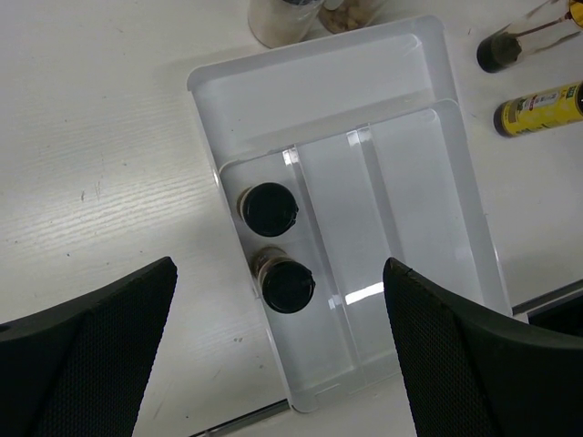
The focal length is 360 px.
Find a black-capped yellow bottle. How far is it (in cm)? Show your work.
Position in the image: (557, 106)
Endpoints: (535, 93), (544, 129)
Size in the image = √((544 − 535)² + (129 − 93)²) = 37 px
True size ≈ 3.9 cm
Distance = focal length × true size ÷ size in the image = 360 × 3.9 ÷ 37 = 37.9 cm
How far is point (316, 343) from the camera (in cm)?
39.6
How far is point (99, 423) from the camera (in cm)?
9.1
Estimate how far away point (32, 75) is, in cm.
32.5
